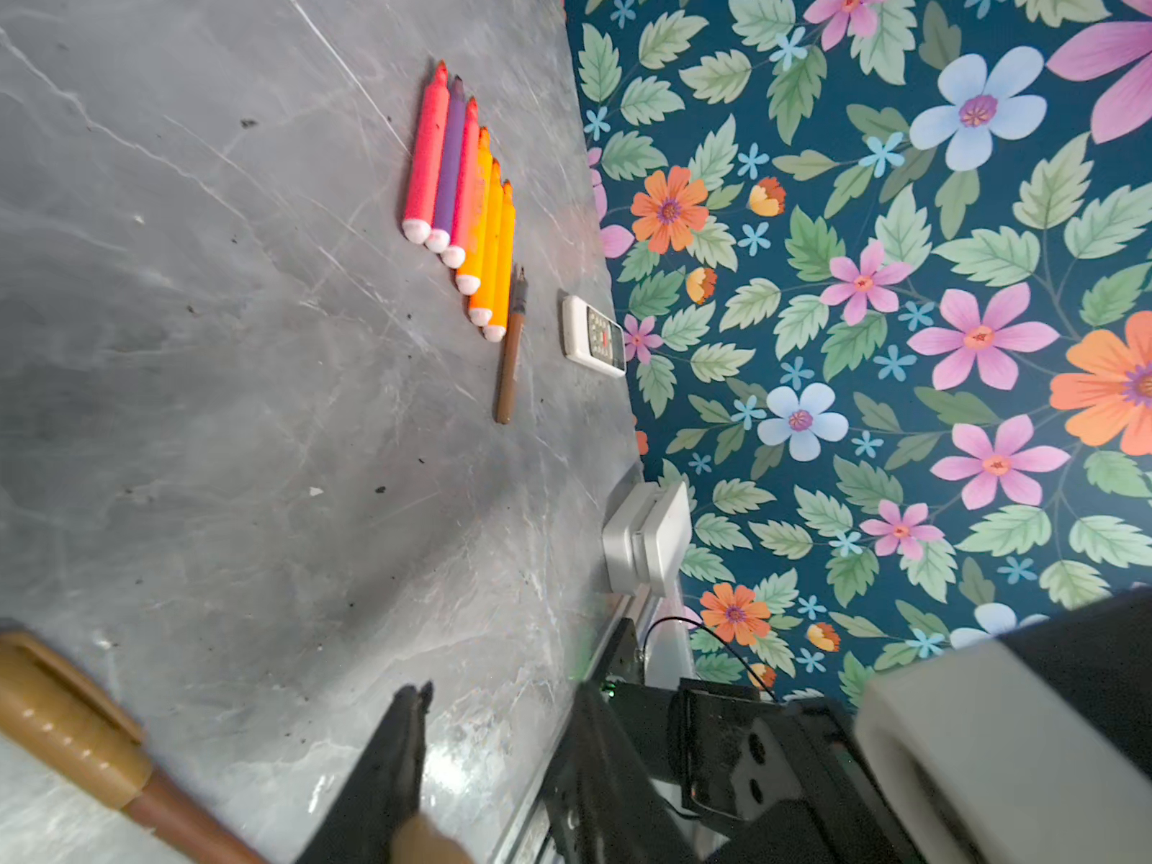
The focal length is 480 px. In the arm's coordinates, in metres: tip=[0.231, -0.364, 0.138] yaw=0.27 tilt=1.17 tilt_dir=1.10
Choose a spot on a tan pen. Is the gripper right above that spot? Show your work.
Tan pen: pixel (14, 682)
Spot straight below the gripper: (507, 708)
Error right in the image ≈ -0.046 m
Error up in the image ≈ 0.000 m
Image right, in the arm's axes = (cos(yaw), sin(yaw)) = (cos(0.27), sin(0.27)) = (0.964, 0.267)
Image up, in the arm's axes = (-sin(yaw), cos(yaw)) = (-0.267, 0.964)
Move = error right × image right + error up × image up = -0.046 × (0.964, 0.267) + 0.000 × (-0.267, 0.964) = (-0.044, -0.012) m
New position = tip + move = (0.231, -0.364) + (-0.044, -0.012) = (0.187, -0.376) m
Distance to move = √((-0.044)² + (-0.012)²) = 0.046 m
Lined up (within 0.02 m)? 0.046 ≥ 0.02, so no
